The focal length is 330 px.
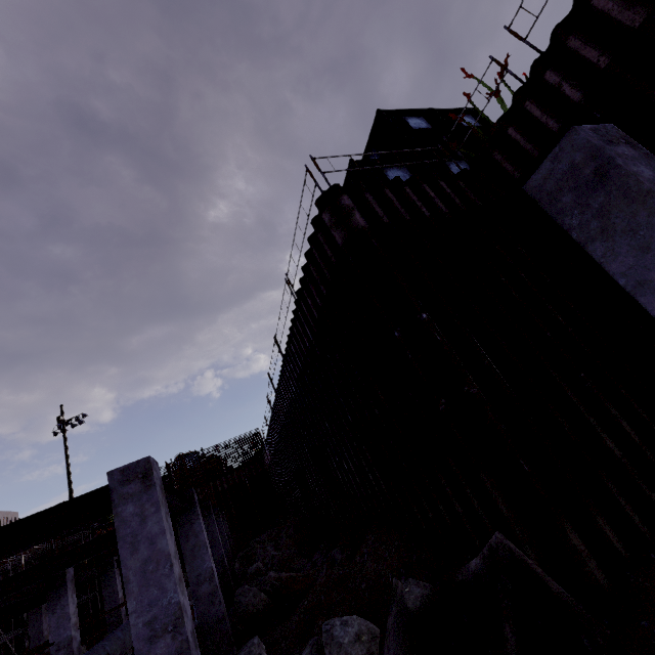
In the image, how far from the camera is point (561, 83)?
577 cm

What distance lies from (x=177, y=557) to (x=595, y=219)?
6783 mm

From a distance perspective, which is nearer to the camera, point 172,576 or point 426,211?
point 172,576

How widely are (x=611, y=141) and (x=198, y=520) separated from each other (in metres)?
11.1

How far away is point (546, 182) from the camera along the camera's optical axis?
3.06m

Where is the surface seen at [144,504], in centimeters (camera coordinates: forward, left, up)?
(491, 274, -265)

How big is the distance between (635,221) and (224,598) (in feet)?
51.6

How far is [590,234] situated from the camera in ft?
9.39

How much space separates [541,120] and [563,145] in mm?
4524

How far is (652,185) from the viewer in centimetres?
247

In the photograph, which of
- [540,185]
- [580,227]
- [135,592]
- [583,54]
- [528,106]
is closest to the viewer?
[580,227]

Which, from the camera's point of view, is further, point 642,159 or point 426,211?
point 426,211

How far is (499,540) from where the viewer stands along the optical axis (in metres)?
2.62

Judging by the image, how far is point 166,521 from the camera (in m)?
5.02

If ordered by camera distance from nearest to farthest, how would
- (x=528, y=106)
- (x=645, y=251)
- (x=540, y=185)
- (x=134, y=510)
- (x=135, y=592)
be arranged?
(x=645, y=251)
(x=540, y=185)
(x=135, y=592)
(x=134, y=510)
(x=528, y=106)

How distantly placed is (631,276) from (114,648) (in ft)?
44.7

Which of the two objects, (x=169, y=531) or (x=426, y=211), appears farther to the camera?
(x=426, y=211)

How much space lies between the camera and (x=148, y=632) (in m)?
4.22

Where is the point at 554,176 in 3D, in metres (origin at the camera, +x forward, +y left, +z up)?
(2.99, -2.07, 1.38)

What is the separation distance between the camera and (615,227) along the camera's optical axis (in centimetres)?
269

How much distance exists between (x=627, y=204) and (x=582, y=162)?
20.0 inches

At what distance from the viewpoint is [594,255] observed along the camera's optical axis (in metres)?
2.88

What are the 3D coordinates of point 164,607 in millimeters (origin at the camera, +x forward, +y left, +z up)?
(4375, 2181, -3739)
